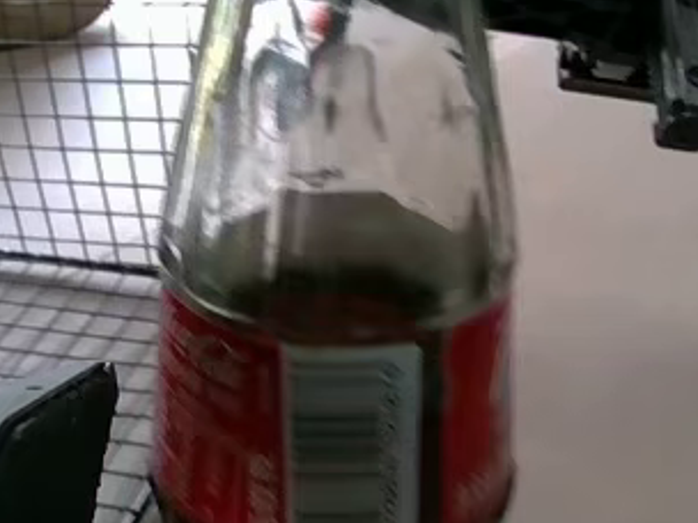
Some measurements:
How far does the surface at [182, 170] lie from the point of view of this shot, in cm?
11.7cm
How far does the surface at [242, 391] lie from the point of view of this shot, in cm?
11.2cm
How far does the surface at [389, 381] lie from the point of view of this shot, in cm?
11.1cm
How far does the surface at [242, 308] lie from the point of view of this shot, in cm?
10.9cm
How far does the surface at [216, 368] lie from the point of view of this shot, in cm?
11.3cm
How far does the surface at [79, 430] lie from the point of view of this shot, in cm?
8.9cm
